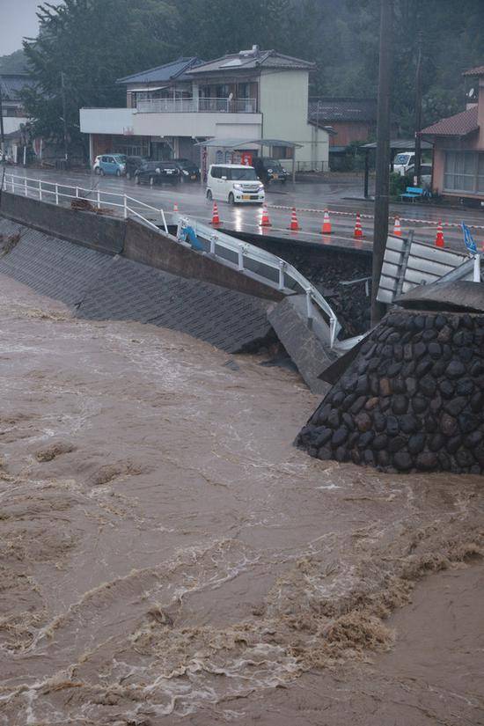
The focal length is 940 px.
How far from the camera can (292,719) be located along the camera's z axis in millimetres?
7262

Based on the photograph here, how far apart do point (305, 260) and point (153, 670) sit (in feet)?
49.5

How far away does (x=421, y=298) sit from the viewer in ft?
41.8

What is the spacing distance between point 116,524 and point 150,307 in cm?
1208

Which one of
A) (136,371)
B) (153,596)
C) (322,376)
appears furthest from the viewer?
(136,371)

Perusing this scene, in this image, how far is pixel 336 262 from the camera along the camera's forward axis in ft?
68.5

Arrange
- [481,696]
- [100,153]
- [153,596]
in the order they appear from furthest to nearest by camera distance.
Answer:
[100,153] → [153,596] → [481,696]

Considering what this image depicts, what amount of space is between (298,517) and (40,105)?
59042mm

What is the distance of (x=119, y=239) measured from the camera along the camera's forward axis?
2605 centimetres

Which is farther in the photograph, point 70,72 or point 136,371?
point 70,72

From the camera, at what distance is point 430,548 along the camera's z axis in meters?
10.2

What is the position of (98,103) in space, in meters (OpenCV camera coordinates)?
(-10.15, -18.31, 66.56)

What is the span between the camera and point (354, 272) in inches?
800

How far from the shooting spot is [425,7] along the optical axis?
150 ft

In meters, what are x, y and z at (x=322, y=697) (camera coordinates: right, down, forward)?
(0.64, 2.66, 7.51)

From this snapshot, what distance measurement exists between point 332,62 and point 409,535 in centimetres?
7229

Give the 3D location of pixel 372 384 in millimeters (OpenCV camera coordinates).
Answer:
(1741, 281, 12578)

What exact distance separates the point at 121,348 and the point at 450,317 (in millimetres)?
9204

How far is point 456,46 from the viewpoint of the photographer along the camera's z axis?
60.2 meters

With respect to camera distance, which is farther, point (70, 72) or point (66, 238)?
point (70, 72)

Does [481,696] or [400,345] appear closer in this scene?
[481,696]

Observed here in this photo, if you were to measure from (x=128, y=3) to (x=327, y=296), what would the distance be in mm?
65018

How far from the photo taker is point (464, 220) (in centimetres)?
2822
